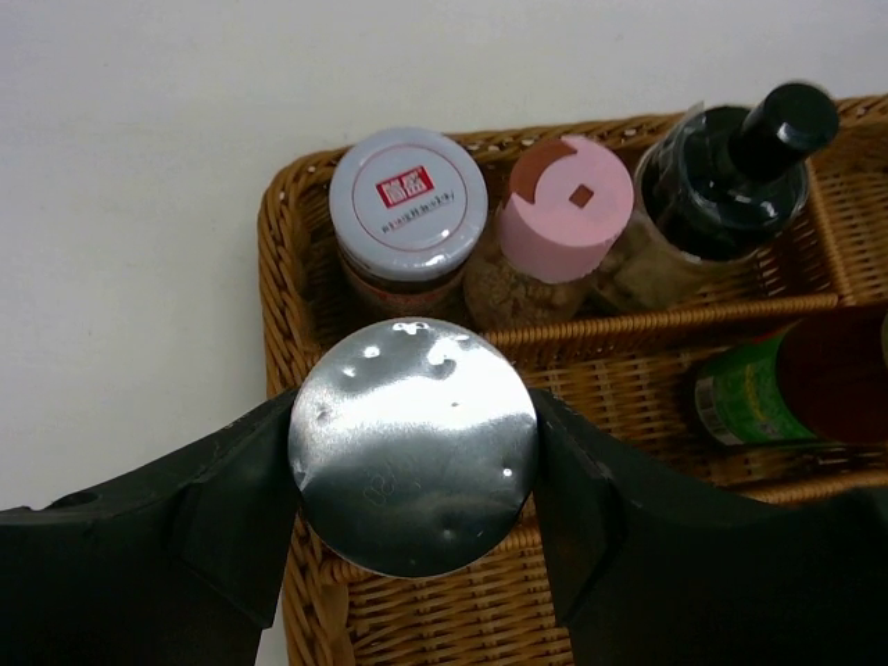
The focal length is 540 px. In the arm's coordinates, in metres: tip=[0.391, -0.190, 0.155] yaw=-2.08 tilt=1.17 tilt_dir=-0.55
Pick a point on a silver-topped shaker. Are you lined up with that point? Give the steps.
Silver-topped shaker: at (412, 444)
Where the gripper would land if lowered vertically: (416, 400)
Offset right in the picture ≈ -0.002 m
Offset up in the picture ≈ -0.015 m
Picture right, in the arm's axes = (cos(yaw), sin(yaw)) = (cos(-2.08), sin(-2.08)) = (-0.487, -0.873)
Picture up, in the arm's axes = (-sin(yaw), cos(yaw)) = (0.873, -0.487)
Move = offset right · picture right + offset up · picture up = -0.002 · (-0.487, -0.873) + (-0.015) · (0.873, -0.487) = (-0.012, 0.009) m
New position = tip + move = (0.391, -0.190) + (-0.012, 0.009) = (0.379, -0.181) m
Distance to move = √((-0.012)² + 0.009²) = 0.015 m
Lined up (within 0.02 m)? 0.015 < 0.02, so yes
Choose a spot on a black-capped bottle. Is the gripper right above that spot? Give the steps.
Black-capped bottle: at (722, 182)
Where the gripper would land if lowered vertically: (416, 400)
Offset right in the picture ≈ 0.112 m
Offset up in the picture ≈ 0.084 m
Picture right, in the arm's axes = (cos(yaw), sin(yaw)) = (cos(-2.08), sin(-2.08)) = (-0.487, -0.873)
Picture up, in the arm's axes = (-sin(yaw), cos(yaw)) = (0.873, -0.487)
Move = offset right · picture right + offset up · picture up = 0.112 · (-0.487, -0.873) + 0.084 · (0.873, -0.487) = (0.019, -0.139) m
New position = tip + move = (0.391, -0.190) + (0.019, -0.139) = (0.410, -0.329) m
Distance to move = √(0.019² + (-0.139)²) = 0.140 m
Lined up (within 0.02 m)? 0.140 ≥ 0.02, so no
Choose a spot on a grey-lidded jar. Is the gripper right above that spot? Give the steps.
Grey-lidded jar: at (411, 196)
Where the gripper would land if lowered vertically: (416, 400)
Offset right in the picture ≈ -0.001 m
Offset up in the picture ≈ 0.086 m
Picture right, in the arm's axes = (cos(yaw), sin(yaw)) = (cos(-2.08), sin(-2.08)) = (-0.487, -0.873)
Picture up, in the arm's axes = (-sin(yaw), cos(yaw)) = (0.873, -0.487)
Move = offset right · picture right + offset up · picture up = -0.001 · (-0.487, -0.873) + 0.086 · (0.873, -0.487) = (0.076, -0.041) m
New position = tip + move = (0.391, -0.190) + (0.076, -0.041) = (0.467, -0.231) m
Distance to move = √(0.076² + (-0.041)²) = 0.086 m
Lined up (within 0.02 m)? 0.086 ≥ 0.02, so no
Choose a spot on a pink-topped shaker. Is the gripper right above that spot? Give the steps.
Pink-topped shaker: at (566, 210)
Where the gripper would land if lowered vertically: (416, 400)
Offset right in the picture ≈ 0.056 m
Offset up in the picture ≈ 0.075 m
Picture right, in the arm's axes = (cos(yaw), sin(yaw)) = (cos(-2.08), sin(-2.08)) = (-0.487, -0.873)
Picture up, in the arm's axes = (-sin(yaw), cos(yaw)) = (0.873, -0.487)
Move = offset right · picture right + offset up · picture up = 0.056 · (-0.487, -0.873) + 0.075 · (0.873, -0.487) = (0.038, -0.085) m
New position = tip + move = (0.391, -0.190) + (0.038, -0.085) = (0.429, -0.275) m
Distance to move = √(0.038² + (-0.085)²) = 0.093 m
Lined up (within 0.02 m)? 0.093 ≥ 0.02, so no
